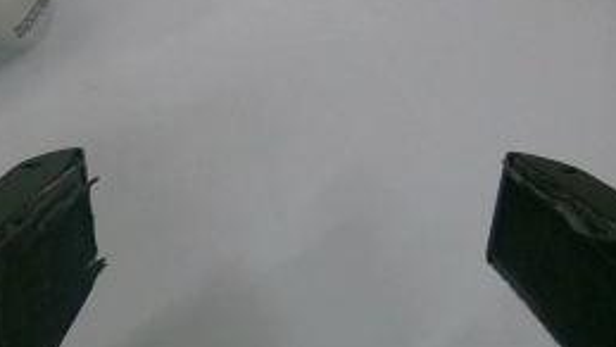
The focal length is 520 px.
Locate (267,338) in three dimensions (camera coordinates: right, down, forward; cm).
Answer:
(-1.1, 4.4, 13.5)

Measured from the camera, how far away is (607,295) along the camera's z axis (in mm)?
75

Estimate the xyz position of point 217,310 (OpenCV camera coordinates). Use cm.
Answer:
(-2.5, 3.7, 13.7)

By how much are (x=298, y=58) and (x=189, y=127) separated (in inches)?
2.08

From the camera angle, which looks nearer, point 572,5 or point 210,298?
point 210,298

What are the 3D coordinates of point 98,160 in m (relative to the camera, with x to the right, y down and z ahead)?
(-0.065, -0.004, 0.156)

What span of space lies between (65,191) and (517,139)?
159 mm

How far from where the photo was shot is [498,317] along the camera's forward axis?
0.15 meters

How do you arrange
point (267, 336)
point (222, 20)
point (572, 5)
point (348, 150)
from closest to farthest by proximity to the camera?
point (267, 336) < point (348, 150) < point (222, 20) < point (572, 5)

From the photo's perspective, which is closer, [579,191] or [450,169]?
[579,191]

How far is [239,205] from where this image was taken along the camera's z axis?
156 millimetres

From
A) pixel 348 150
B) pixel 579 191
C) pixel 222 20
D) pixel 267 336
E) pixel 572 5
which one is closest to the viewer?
pixel 579 191

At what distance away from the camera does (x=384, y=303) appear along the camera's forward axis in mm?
147

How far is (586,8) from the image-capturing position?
245 mm

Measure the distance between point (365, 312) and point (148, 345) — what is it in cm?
5.9

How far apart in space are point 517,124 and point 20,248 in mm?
175

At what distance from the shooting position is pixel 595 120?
20.5 centimetres

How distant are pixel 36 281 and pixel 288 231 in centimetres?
8.8

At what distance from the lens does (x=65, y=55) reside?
0.18m

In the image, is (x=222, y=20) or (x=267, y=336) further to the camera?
(x=222, y=20)

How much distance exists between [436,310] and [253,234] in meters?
0.06

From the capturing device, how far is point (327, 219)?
15.9cm

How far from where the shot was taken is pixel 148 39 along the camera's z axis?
0.621 feet
